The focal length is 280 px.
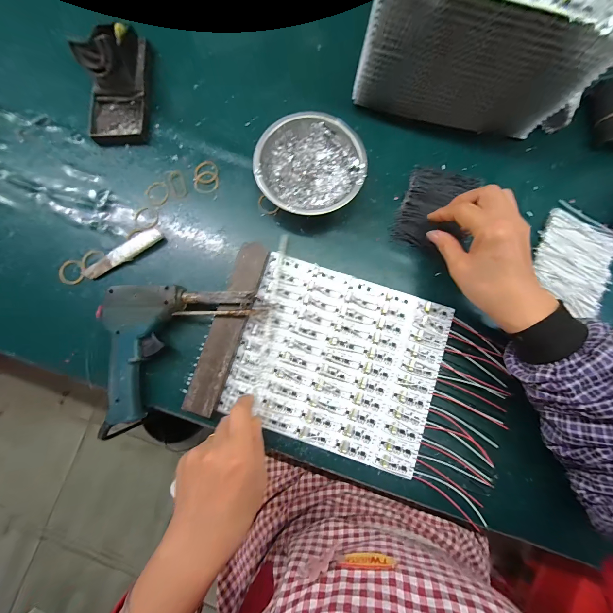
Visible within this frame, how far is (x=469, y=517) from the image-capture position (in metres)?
0.28

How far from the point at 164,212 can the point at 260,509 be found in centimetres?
41.5

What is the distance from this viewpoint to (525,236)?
0.25m

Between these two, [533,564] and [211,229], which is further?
[533,564]

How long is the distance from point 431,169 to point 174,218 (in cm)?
33.6

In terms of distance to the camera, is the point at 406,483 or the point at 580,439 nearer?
the point at 580,439

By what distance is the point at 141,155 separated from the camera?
0.36m

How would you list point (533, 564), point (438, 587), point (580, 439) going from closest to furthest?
point (438, 587)
point (580, 439)
point (533, 564)

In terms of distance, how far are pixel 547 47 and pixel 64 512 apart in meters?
1.68

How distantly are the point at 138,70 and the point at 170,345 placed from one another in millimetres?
368

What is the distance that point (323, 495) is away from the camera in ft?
1.17

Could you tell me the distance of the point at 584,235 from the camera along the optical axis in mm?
341

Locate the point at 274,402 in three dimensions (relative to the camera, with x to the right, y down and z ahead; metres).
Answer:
(-0.036, 0.108, 0.313)

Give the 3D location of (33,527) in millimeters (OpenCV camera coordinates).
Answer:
(-959, 776, 973)

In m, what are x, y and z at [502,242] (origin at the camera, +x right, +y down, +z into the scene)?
(0.173, -0.057, 0.243)

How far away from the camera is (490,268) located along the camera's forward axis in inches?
9.98

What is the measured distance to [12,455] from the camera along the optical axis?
1099mm

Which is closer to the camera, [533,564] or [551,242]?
[551,242]

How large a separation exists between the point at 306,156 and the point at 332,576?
16.58 inches

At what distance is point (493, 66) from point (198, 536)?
517 mm

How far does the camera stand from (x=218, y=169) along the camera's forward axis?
35.6 cm

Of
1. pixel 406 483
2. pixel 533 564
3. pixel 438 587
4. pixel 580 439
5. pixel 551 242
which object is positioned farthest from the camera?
pixel 533 564

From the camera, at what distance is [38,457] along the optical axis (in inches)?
46.37
